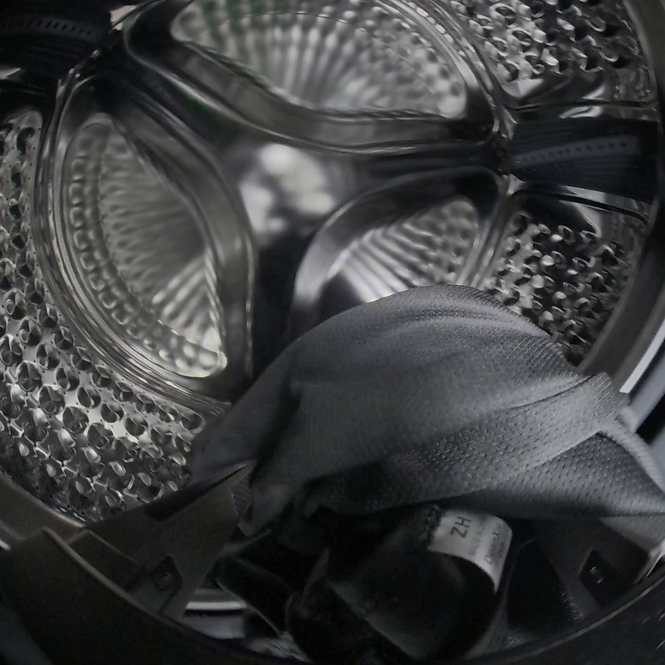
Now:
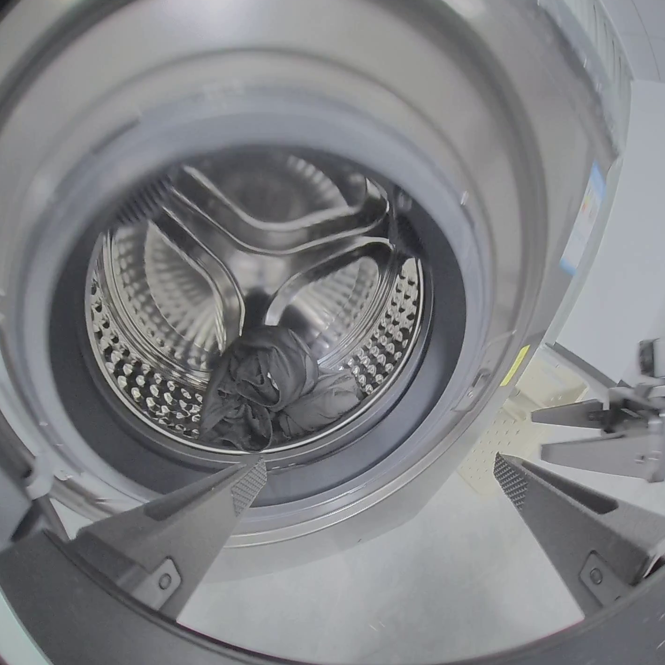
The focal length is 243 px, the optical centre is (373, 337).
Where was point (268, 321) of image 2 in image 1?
[300, 292]
